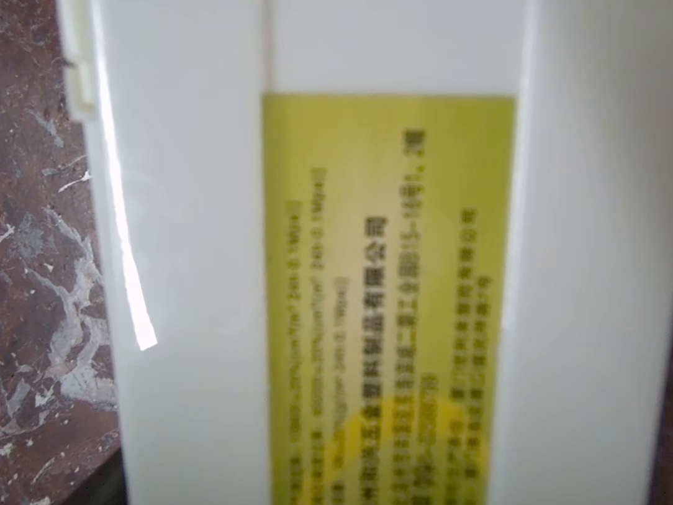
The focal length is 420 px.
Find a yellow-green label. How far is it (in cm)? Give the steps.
Pixel: (388, 173)
Endpoints: (268, 335), (497, 335)
Span in the image = 497 - 268 = 229 px
Physical span ~ 2.8 cm
Distance from the camera = focal length * physical span / span in the image = 420 * 2.8 / 229 = 5.1 cm
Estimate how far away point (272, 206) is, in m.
0.050
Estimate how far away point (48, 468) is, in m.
0.196
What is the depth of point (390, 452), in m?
0.054
